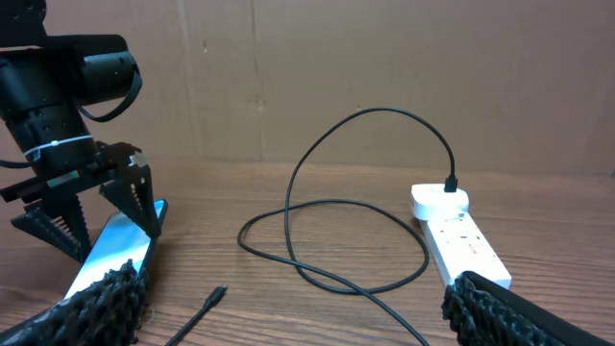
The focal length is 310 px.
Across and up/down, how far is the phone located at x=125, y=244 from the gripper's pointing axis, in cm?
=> 18.4 cm left, then 12.7 cm down
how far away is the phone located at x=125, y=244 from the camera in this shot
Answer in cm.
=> around 31.5 cm
